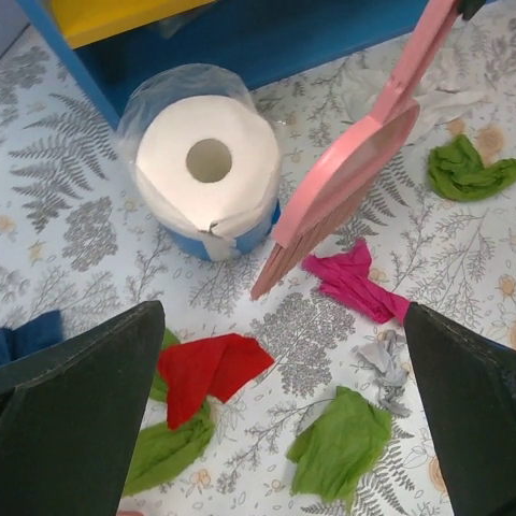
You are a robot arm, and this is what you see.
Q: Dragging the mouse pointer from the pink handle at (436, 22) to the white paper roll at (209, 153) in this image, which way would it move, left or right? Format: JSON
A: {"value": "left"}
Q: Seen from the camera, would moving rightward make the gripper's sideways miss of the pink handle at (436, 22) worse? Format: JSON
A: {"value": "no"}
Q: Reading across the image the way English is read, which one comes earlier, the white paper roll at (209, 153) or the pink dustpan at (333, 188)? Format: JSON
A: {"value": "the white paper roll"}
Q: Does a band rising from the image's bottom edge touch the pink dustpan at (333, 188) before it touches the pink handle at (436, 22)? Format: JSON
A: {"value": "yes"}
